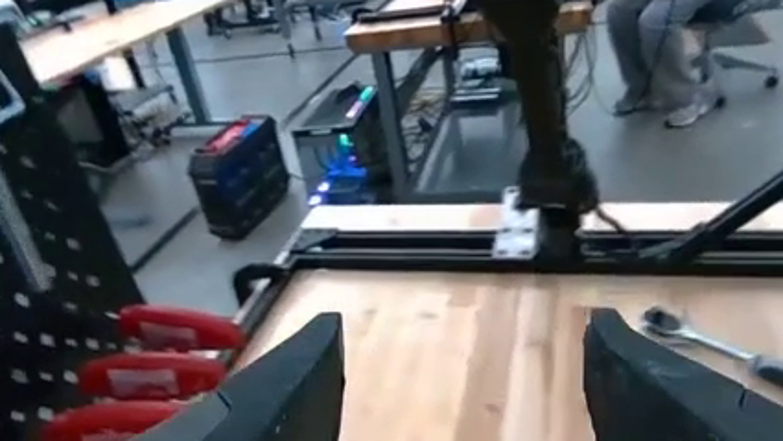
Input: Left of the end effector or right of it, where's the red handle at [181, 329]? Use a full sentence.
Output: In the photo, the red handle at [181, 329] is found to the left of the gripper.
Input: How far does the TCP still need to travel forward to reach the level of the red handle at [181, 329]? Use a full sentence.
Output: Counting only the direction the gripper points, the red handle at [181, 329] is ahead of the jaw tips by 19.7 cm.
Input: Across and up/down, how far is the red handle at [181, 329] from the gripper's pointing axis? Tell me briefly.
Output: The gripper should go 13.9 cm left and 10.4 cm down.
